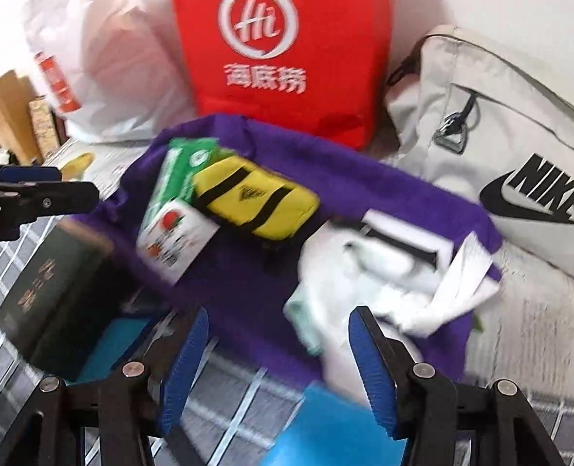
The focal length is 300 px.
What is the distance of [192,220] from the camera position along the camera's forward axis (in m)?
0.25

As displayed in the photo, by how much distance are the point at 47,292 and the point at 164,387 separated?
0.18 meters

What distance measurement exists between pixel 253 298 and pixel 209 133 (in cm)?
21.6

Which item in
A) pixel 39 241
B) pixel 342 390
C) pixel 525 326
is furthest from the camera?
pixel 39 241

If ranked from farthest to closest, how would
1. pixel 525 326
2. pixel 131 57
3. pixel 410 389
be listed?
pixel 131 57 → pixel 525 326 → pixel 410 389

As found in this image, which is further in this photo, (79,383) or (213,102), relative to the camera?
(213,102)

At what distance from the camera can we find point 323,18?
0.22 m

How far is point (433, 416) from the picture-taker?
0.184ft

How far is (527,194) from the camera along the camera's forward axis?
0.21 meters

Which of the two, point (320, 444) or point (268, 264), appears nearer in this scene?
point (320, 444)

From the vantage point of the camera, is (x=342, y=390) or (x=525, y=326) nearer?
(x=342, y=390)

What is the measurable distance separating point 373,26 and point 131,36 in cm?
28.4

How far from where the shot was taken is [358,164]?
28.8 cm

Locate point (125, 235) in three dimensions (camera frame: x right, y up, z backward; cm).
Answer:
(-15.7, -0.2, -26.2)

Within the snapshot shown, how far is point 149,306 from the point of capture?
0.23m

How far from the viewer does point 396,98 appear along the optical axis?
0.28 meters

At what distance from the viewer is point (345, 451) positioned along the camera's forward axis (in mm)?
117

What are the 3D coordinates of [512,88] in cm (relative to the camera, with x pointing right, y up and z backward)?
(20.5, 13.0, -19.1)

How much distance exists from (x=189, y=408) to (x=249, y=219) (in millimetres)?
155

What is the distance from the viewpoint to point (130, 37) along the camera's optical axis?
0.28 metres

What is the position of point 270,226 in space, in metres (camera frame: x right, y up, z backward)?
(-0.013, 0.005, -0.238)

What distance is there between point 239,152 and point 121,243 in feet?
0.56

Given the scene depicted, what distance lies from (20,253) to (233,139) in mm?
307
